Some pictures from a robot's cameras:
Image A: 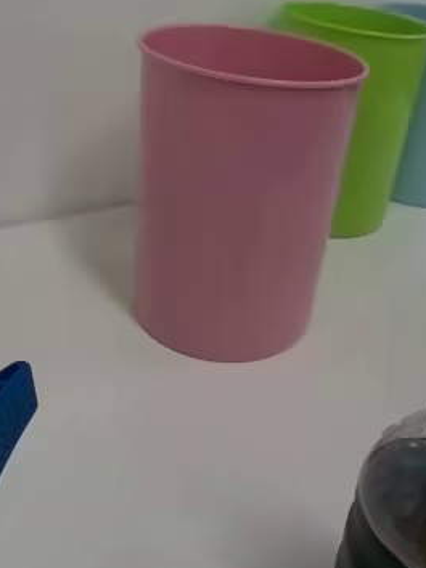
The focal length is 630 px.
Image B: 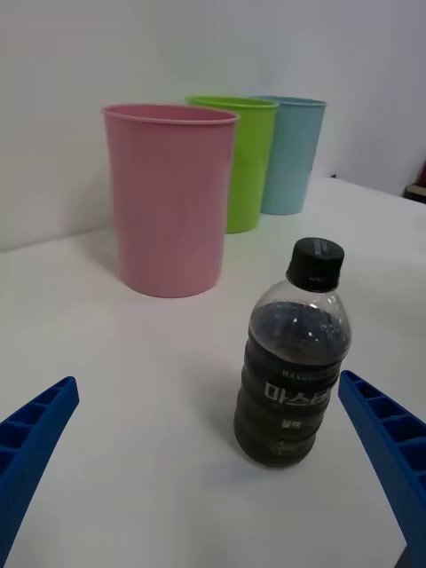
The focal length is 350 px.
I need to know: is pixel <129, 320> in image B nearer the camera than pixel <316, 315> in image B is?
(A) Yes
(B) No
(B)
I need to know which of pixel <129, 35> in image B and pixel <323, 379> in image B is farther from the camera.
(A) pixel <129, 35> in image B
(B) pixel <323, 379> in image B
(A)
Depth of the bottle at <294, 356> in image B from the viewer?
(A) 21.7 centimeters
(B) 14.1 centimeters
(A)
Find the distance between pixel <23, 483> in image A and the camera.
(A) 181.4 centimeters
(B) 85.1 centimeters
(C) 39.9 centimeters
(C)
